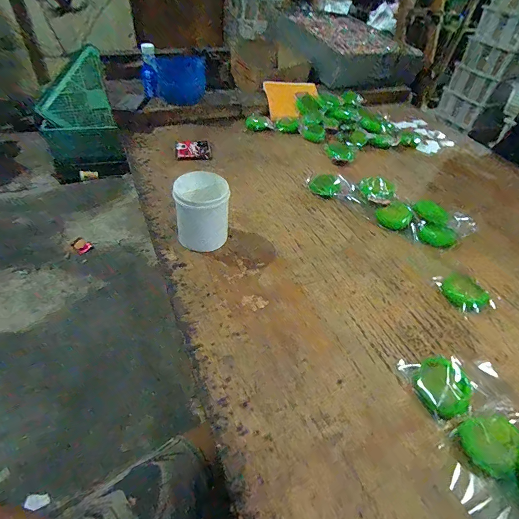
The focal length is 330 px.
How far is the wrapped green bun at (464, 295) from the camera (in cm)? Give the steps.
Endpoints: (433, 278), (495, 308)
Physical size ~ 14.1 cm
Apparent size = sqrt((495 - 433)**2 + (308 - 278)**2) = 69 px
Depth = focal length * physical size / apparent size = 330 * 14.1 / 69 = 67.4 cm
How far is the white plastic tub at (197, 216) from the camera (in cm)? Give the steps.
Endpoints: (200, 171), (201, 252)
Physical size ~ 16.7 cm
Apparent size = sqrt((201 - 200)**2 + (252 - 171)**2) = 81 px
Depth = focal length * physical size / apparent size = 330 * 16.7 / 81 = 68.0 cm
